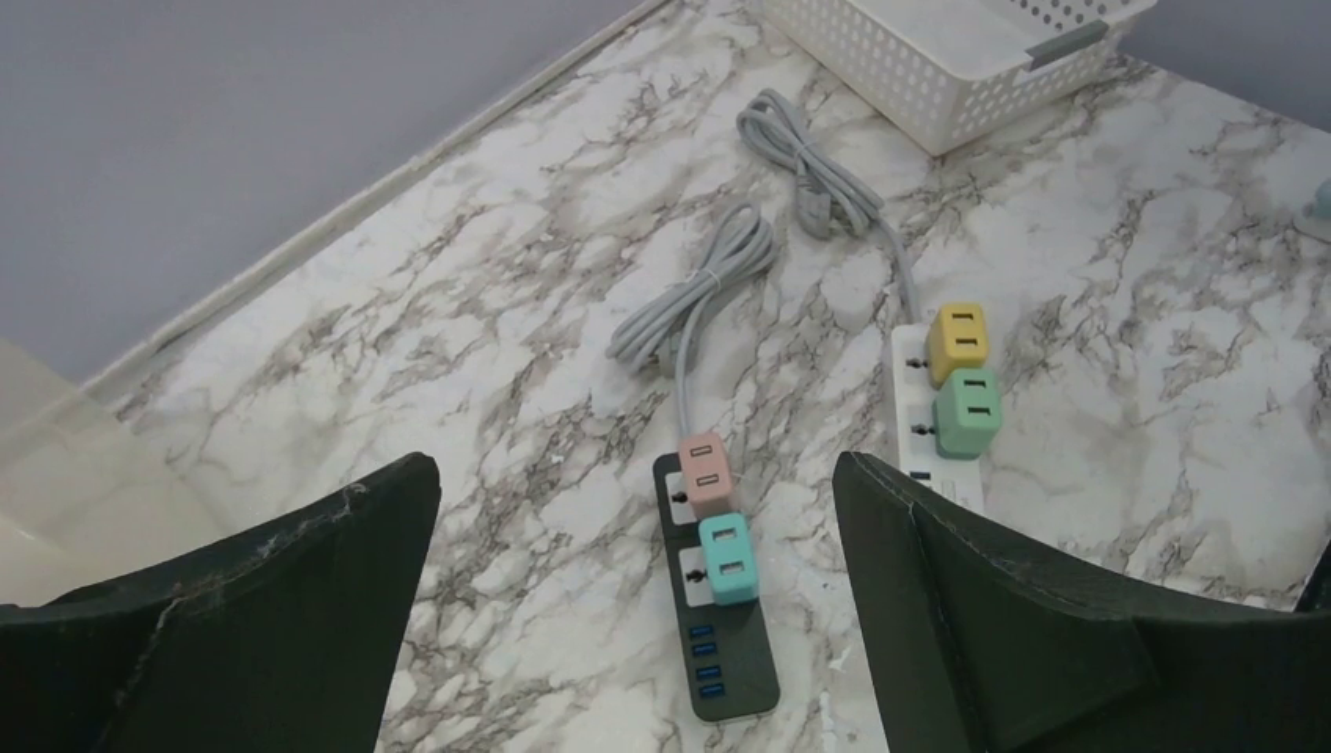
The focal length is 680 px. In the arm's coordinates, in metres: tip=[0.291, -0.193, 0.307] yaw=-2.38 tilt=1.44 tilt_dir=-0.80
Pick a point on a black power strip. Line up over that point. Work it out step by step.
Black power strip: pixel (722, 631)
Spot straight below the gripper: (693, 673)
Offset right in the image ≈ 0.016 m
Offset up in the image ≈ 0.022 m
Image right, in the arm's axes = (cos(yaw), sin(yaw)) = (cos(-2.38), sin(-2.38)) = (-0.724, -0.690)
Image up, in the arm's axes = (-sin(yaw), cos(yaw)) = (0.690, -0.724)
Move = offset right × image right + offset up × image up = 0.016 × (-0.724, -0.690) + 0.022 × (0.690, -0.724) = (0.004, -0.027) m
Goal = tip + move = (0.291, -0.193) + (0.004, -0.027) = (0.295, -0.220) m
Length of the move = √(0.004² + (-0.027)²) = 0.027 m
Lined up already (within 0.02 m)? 0.027 ≥ 0.02, so no
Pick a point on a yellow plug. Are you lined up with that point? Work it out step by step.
Yellow plug: pixel (958, 336)
Spot straight below the gripper: (693, 673)
Offset right in the image ≈ 0.167 m
Offset up in the image ≈ 0.179 m
Image right, in the arm's axes = (cos(yaw), sin(yaw)) = (cos(-2.38), sin(-2.38)) = (-0.724, -0.690)
Image up, in the arm's axes = (-sin(yaw), cos(yaw)) = (0.690, -0.724)
Move = offset right × image right + offset up × image up = 0.167 × (-0.724, -0.690) + 0.179 × (0.690, -0.724) = (0.003, -0.245) m
Goal = tip + move = (0.291, -0.193) + (0.003, -0.245) = (0.294, -0.438) m
Length of the move = √(0.003² + (-0.245)²) = 0.245 m
Lined up (within 0.02 m)? 0.245 ≥ 0.02, so no
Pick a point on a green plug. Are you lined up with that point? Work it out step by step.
Green plug: pixel (967, 403)
Spot straight below the gripper: (693, 673)
Offset right in the image ≈ 0.163 m
Offset up in the image ≈ 0.133 m
Image right, in the arm's axes = (cos(yaw), sin(yaw)) = (cos(-2.38), sin(-2.38)) = (-0.724, -0.690)
Image up, in the arm's axes = (-sin(yaw), cos(yaw)) = (0.690, -0.724)
Move = offset right × image right + offset up × image up = 0.163 × (-0.724, -0.690) + 0.133 × (0.690, -0.724) = (-0.026, -0.209) m
Goal = tip + move = (0.291, -0.193) + (-0.026, -0.209) = (0.265, -0.402) m
Length of the move = √((-0.026)² + (-0.209)²) = 0.211 m
Lined up (within 0.02 m)? 0.211 ≥ 0.02, so no
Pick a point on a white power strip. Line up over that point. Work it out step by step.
White power strip: pixel (950, 477)
Spot straight below the gripper: (693, 673)
Offset right in the image ≈ 0.160 m
Offset up in the image ≈ 0.108 m
Image right, in the arm's axes = (cos(yaw), sin(yaw)) = (cos(-2.38), sin(-2.38)) = (-0.724, -0.690)
Image up, in the arm's axes = (-sin(yaw), cos(yaw)) = (0.690, -0.724)
Move = offset right × image right + offset up × image up = 0.160 × (-0.724, -0.690) + 0.108 × (0.690, -0.724) = (-0.041, -0.189) m
Goal = tip + move = (0.291, -0.193) + (-0.041, -0.189) = (0.250, -0.382) m
Length of the move = √((-0.041)² + (-0.189)²) = 0.193 m
Lined up already (within 0.02 m)? 0.193 ≥ 0.02, so no
